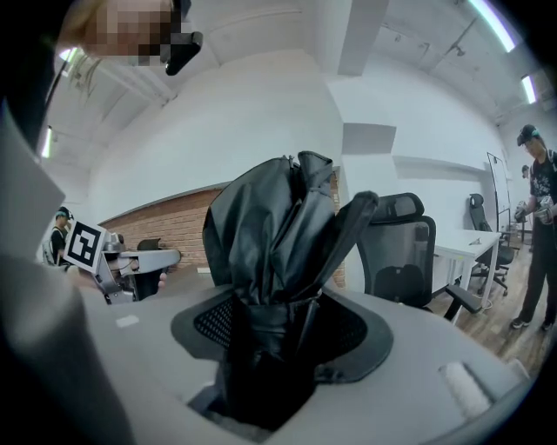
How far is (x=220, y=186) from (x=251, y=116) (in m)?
0.620

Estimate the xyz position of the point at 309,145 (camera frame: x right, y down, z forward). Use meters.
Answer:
(0.201, -0.517, 0.820)

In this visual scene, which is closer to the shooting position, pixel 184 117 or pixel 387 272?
pixel 387 272

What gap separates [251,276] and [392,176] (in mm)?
1043

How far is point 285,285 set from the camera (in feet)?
0.257

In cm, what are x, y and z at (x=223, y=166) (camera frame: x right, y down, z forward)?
(-42.6, -40.2, 88.9)

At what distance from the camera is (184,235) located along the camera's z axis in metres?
1.076

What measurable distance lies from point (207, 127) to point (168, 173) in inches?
21.75

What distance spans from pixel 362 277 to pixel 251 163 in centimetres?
102.9

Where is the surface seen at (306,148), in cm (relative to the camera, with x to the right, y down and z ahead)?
(18.2, -49.7, 82.3)

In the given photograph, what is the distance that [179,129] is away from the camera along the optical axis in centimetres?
93.9

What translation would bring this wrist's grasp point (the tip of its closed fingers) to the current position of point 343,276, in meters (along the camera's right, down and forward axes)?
(0.506, 0.397, 0.824)

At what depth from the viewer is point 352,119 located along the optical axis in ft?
1.915

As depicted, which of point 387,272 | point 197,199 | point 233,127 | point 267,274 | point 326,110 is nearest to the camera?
point 267,274

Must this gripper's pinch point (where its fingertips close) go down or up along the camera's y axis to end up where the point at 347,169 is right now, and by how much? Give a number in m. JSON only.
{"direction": "up", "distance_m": 0.378}

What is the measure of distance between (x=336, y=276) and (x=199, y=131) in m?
1.685

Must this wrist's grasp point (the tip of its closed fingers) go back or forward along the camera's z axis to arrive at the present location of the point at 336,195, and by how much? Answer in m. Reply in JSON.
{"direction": "forward", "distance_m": 0.824}

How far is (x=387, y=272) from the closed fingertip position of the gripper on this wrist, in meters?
0.814

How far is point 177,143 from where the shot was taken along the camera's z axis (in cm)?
93.9

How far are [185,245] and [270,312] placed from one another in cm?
134.9

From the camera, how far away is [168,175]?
95.2cm

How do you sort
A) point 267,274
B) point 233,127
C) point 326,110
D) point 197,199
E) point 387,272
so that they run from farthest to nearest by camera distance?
point 197,199 > point 233,127 > point 326,110 > point 387,272 > point 267,274

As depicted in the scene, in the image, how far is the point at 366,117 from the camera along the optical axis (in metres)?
0.569

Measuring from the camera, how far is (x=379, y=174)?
70.9 centimetres

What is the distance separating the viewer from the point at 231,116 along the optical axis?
2.882ft

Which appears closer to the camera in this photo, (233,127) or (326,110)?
(326,110)

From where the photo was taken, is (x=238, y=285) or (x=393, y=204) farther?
(x=393, y=204)
